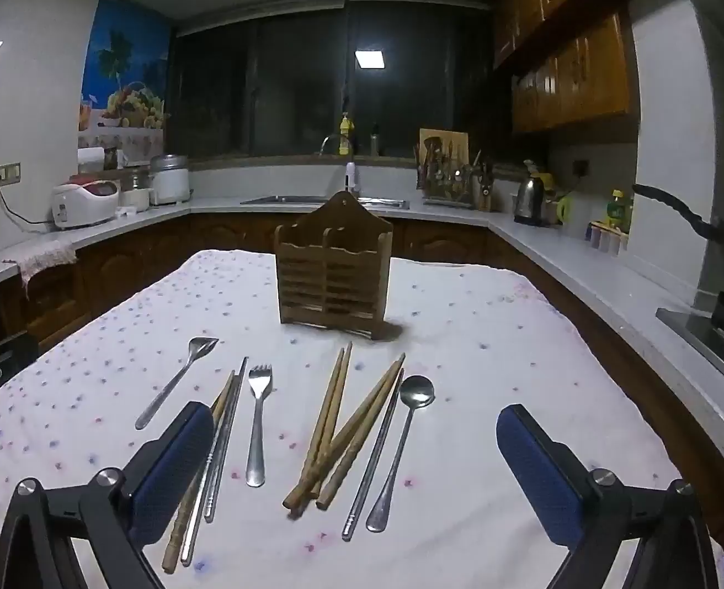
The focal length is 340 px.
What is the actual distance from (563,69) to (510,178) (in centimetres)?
91.0

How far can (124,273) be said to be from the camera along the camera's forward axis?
110.0 centimetres

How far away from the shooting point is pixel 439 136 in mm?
1696

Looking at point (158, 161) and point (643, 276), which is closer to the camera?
point (643, 276)

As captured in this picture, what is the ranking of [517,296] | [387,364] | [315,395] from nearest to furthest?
[315,395] → [387,364] → [517,296]

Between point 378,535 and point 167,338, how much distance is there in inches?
14.70

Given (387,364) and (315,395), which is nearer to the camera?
(315,395)

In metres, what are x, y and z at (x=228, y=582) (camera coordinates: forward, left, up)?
(0.139, 0.081, -0.177)

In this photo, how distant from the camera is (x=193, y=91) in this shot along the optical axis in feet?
6.221

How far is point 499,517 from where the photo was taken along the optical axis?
7.81 inches

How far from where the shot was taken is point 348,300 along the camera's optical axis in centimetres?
44.4

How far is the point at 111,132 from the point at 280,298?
195.3 centimetres

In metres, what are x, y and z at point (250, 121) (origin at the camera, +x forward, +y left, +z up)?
(1.954, 0.730, 1.154)

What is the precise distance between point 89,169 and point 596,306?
2.116 meters

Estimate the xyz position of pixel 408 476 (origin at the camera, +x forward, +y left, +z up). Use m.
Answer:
(0.244, -0.039, -0.146)

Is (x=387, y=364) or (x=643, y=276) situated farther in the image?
(x=643, y=276)

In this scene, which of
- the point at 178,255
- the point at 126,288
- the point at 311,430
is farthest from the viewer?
the point at 178,255

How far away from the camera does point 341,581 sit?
15.2cm

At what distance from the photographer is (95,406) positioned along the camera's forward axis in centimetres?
26.7

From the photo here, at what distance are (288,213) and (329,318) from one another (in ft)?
3.587

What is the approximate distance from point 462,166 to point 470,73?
725 millimetres

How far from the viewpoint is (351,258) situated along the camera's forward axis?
426 mm

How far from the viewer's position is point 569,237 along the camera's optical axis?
3.509 feet
